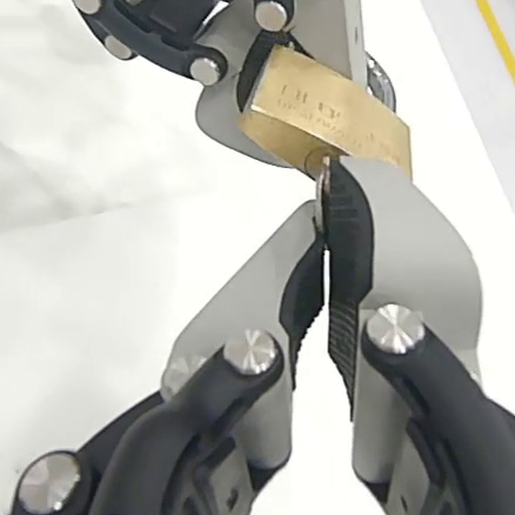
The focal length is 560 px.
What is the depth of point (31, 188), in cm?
25.5
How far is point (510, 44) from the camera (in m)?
2.261
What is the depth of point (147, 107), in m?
0.307
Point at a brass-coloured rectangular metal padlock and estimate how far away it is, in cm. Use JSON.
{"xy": [305, 109], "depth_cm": 14.3}
